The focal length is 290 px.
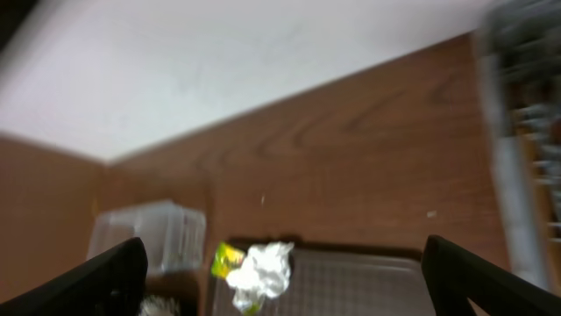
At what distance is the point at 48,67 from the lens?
52.7 cm

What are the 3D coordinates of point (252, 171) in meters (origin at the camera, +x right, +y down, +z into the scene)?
(-0.052, 0.031, 0.590)

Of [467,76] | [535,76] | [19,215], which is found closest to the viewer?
[535,76]

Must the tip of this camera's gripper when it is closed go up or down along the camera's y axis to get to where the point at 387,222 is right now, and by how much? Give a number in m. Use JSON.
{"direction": "down", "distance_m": 0.059}

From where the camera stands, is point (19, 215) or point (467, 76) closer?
point (467, 76)

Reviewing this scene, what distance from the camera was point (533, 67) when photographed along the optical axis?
0.339m

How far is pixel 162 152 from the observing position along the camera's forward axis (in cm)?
82.9

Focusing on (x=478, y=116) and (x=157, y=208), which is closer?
(x=478, y=116)

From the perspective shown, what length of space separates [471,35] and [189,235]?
594 millimetres

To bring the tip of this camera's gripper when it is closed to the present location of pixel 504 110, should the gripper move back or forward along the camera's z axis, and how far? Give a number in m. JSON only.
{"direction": "forward", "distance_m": 0.183}

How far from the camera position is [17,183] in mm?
813

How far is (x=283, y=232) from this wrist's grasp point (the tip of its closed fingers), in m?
0.419

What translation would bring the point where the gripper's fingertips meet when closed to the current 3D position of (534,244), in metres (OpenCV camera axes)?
(0.239, 0.047, 0.168)

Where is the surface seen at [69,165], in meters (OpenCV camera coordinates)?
(-0.683, 0.029, 0.925)

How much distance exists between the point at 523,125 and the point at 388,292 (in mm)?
262

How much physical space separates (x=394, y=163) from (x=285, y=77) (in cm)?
25.0

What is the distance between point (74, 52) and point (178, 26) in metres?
0.212

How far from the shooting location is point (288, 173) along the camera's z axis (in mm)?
534

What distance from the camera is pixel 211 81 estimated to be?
1.797ft

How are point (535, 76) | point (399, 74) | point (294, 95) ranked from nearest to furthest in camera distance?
point (535, 76), point (399, 74), point (294, 95)

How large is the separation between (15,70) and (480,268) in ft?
2.483

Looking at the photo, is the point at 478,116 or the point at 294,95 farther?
the point at 294,95

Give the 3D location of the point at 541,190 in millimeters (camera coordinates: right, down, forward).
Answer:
(281, 35, 300)

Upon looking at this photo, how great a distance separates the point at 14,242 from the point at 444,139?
108.3cm

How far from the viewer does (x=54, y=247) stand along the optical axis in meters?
0.860

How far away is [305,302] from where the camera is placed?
438mm

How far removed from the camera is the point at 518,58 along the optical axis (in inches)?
13.80
